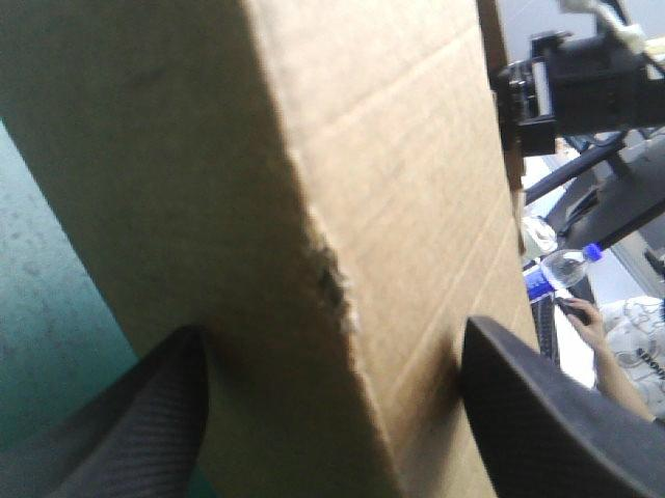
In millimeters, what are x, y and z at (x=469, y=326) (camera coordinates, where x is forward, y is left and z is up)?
(112, -31, -22)

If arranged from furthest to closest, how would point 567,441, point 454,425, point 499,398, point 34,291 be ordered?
point 34,291
point 454,425
point 499,398
point 567,441

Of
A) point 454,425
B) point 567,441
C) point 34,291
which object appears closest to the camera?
point 567,441

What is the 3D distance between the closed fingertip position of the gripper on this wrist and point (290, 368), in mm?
19

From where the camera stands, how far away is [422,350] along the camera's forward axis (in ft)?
0.37

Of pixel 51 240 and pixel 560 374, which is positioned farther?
pixel 51 240

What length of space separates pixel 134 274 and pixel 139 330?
23 mm

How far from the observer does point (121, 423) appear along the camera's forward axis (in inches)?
3.04

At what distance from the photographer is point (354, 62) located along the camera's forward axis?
0.309ft

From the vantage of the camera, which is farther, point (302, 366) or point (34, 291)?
point (34, 291)

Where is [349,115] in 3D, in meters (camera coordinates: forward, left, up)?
(0.091, -0.004, 0.019)

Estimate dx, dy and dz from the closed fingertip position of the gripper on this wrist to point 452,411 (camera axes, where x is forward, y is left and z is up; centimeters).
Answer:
(0.6, -2.9, -1.4)

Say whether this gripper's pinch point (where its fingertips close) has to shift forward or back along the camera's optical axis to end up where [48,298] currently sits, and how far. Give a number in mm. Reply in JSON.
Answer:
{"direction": "forward", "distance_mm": 204}

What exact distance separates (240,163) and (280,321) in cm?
3.2

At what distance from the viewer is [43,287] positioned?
0.33m

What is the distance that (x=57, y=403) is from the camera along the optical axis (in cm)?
29.2

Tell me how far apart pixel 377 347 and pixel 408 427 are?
2.2 centimetres

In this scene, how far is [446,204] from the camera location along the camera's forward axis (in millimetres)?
132

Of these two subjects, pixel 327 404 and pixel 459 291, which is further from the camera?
pixel 459 291

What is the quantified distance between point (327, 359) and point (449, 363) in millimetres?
44

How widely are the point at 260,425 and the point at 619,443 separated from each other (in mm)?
82

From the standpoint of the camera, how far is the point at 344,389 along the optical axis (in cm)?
9.6

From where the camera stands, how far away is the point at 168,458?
95 mm

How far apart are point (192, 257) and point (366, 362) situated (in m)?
0.04

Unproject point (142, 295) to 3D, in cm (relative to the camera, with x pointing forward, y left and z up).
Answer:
(13.3, 4.8, -1.8)

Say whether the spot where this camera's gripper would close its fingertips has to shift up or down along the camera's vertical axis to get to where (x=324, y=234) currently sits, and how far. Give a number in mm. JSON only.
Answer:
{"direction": "up", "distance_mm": 30}

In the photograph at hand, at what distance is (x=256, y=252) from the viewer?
0.09 meters
